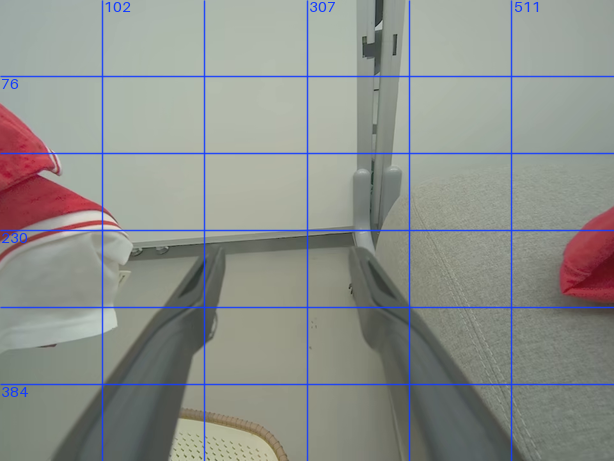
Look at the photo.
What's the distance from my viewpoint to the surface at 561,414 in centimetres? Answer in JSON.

{"answer_cm": 19.5}

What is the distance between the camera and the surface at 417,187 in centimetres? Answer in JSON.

{"answer_cm": 48.1}

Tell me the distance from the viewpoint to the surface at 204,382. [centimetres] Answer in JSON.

{"answer_cm": 59.7}

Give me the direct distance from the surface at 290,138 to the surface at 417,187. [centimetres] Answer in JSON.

{"answer_cm": 34.9}

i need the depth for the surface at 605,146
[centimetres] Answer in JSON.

{"answer_cm": 72.9}

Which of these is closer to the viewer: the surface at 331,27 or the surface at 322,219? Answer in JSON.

{"answer": "surface at 331,27"}

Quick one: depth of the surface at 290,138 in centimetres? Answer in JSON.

{"answer_cm": 72.5}

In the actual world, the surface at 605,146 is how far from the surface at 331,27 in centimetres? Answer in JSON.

{"answer_cm": 65.7}

